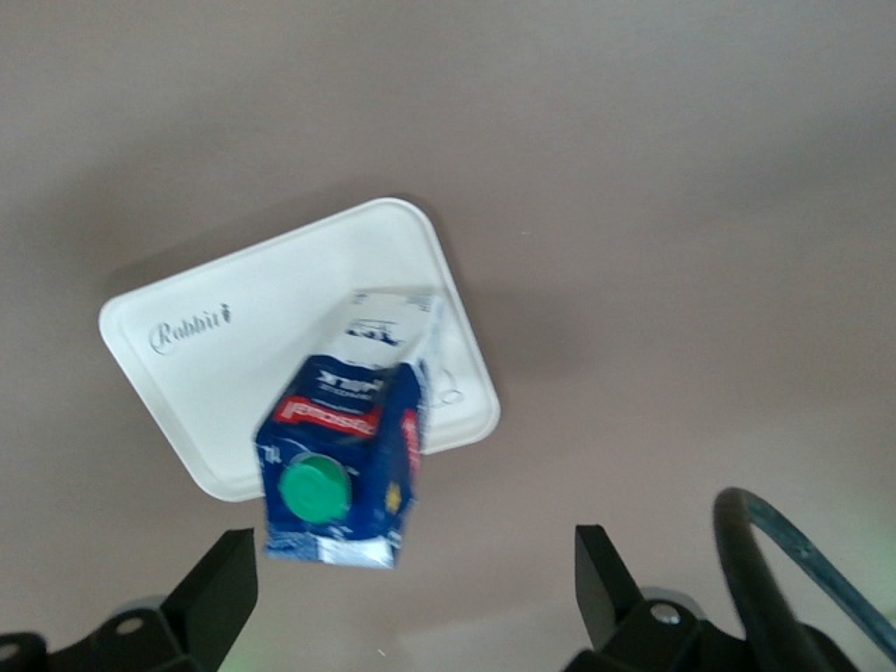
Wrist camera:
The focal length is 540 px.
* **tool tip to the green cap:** 9.6 centimetres
